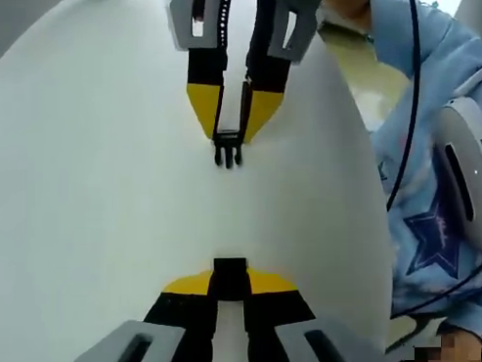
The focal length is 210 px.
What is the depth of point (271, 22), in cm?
8.5
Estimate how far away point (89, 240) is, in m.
0.125
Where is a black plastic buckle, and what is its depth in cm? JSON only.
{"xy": [229, 140], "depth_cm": 14.8}
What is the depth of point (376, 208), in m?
0.135
